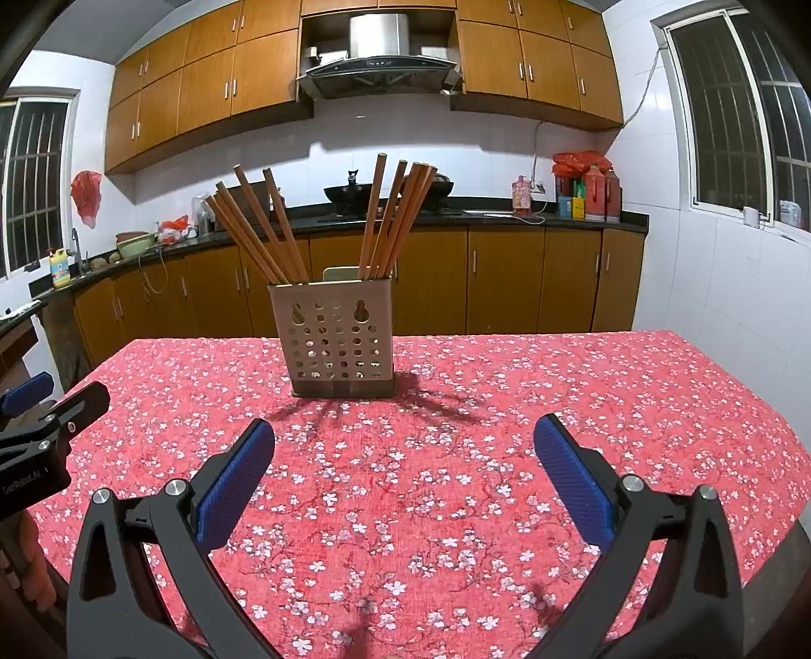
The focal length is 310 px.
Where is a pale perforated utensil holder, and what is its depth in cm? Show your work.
Location: (333, 326)
Opposite edges: (281, 342), (392, 337)
Apparent size = √((392 - 281)² + (342 - 337)²) = 111 px
True size ≈ 12.5 cm
Depth = focal length · true size / apparent size = 310 · 12.5 / 111 = 34.9 cm
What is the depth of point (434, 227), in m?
1.384
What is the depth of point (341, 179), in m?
1.766
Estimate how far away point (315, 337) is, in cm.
32.9
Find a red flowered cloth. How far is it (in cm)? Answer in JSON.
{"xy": [406, 524], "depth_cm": 20.2}
